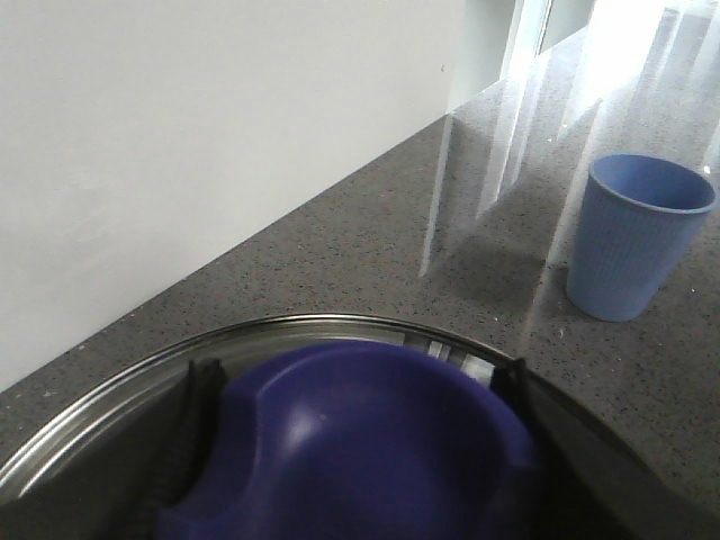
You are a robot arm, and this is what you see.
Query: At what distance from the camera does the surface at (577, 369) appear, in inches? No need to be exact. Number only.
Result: 15
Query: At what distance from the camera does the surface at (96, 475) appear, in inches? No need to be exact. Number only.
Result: 3
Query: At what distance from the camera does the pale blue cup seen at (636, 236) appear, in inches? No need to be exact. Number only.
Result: 14
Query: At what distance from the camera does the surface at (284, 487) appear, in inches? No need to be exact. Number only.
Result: 3
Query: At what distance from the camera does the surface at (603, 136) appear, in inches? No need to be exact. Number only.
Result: 27
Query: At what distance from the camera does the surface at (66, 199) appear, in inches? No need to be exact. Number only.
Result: 13
